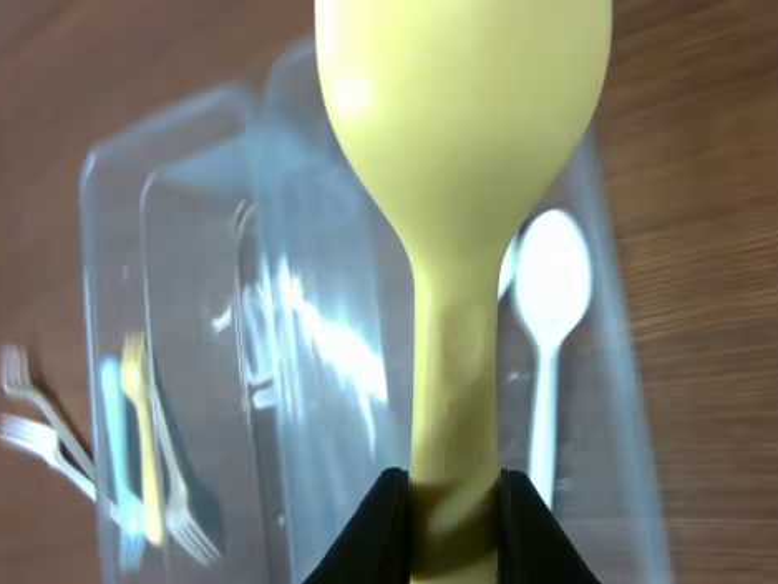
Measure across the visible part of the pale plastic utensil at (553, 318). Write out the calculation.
Real span ≈ 14.4 cm
Edge pixels: (553, 209), (553, 491)
Apparent span = 491 - 209 = 282 px
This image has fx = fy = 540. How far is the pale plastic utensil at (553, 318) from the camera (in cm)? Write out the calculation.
Distance = focal length · real span / apparent span = 540 · 14.4 / 282 = 27.6 cm
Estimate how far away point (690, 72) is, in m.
0.258
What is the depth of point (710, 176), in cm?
25.2
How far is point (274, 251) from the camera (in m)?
0.356
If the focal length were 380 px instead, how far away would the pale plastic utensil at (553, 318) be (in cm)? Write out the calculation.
Distance = focal length · real span / apparent span = 380 · 14.4 / 282 = 19.4 cm
